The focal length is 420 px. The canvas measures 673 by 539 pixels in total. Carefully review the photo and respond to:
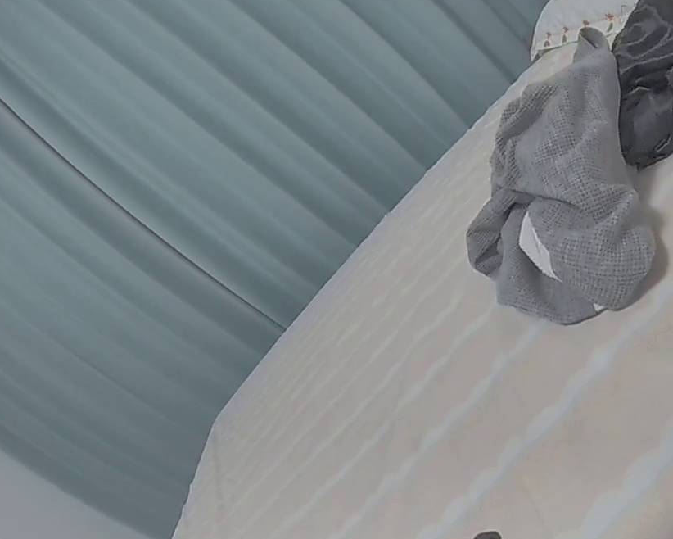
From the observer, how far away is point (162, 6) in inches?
51.43

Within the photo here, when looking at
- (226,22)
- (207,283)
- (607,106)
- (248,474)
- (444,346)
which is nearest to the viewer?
(607,106)

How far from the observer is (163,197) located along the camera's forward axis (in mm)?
1494

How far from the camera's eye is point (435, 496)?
0.883 ft

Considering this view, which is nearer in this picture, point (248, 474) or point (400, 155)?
point (248, 474)

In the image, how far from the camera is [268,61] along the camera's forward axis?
1.341 metres

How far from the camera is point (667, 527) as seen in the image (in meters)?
0.119

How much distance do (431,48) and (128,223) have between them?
1175 millimetres

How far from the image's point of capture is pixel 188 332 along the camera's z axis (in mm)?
1655

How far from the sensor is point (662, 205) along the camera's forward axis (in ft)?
0.834

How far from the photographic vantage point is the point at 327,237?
1497mm

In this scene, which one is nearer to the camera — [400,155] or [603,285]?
[603,285]

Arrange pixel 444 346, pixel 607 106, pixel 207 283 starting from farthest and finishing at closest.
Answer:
pixel 207 283
pixel 444 346
pixel 607 106

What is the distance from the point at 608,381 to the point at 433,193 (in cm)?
72.6

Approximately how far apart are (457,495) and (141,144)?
59.79 inches

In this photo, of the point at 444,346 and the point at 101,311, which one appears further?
the point at 101,311

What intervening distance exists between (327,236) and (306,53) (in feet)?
1.951

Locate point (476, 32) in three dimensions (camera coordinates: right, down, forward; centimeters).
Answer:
(41.4, -80.2, 128.7)

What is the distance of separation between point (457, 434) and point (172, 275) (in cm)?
146.6

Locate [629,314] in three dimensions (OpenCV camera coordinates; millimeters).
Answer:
(179, 24, 219)

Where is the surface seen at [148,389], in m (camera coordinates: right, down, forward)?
(-0.810, 0.471, 1.764)

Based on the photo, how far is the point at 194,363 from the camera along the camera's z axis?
67.04 inches

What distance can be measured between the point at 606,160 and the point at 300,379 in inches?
26.67
